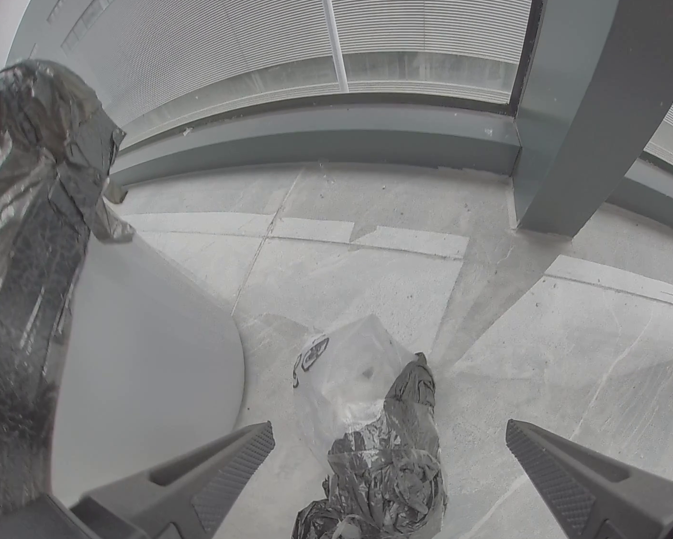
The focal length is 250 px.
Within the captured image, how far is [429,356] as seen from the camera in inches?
6.84

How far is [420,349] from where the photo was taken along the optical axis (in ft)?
0.58

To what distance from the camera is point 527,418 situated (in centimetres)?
12.8

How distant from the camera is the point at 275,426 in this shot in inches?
7.02

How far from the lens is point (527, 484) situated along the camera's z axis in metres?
0.10
